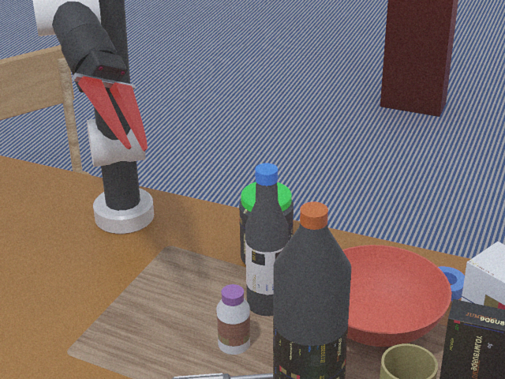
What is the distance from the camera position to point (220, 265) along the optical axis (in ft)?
4.488

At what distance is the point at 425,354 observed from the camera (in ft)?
3.458

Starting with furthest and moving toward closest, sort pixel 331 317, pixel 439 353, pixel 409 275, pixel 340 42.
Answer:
1. pixel 340 42
2. pixel 409 275
3. pixel 439 353
4. pixel 331 317

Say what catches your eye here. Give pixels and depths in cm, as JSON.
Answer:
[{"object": "bowl", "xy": [394, 295], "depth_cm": 128.8}]

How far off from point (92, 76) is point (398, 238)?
2.102m

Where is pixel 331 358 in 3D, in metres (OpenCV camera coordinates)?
(0.090, 0.194, 1.008)

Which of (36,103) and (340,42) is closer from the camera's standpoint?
(36,103)

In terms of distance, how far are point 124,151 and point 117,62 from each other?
0.989 feet

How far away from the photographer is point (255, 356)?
47.14 inches

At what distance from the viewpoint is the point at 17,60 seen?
2279 mm

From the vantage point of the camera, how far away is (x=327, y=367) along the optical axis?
3.325 ft

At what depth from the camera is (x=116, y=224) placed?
56.25 inches

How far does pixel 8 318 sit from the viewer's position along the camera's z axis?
4.167 feet

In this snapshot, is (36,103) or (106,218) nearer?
(106,218)

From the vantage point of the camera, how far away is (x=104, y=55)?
1.079 m

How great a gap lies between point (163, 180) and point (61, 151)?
49.1 cm

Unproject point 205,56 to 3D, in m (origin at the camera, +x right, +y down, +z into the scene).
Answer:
(-0.232, -0.657, 4.327)

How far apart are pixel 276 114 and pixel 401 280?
8.402ft
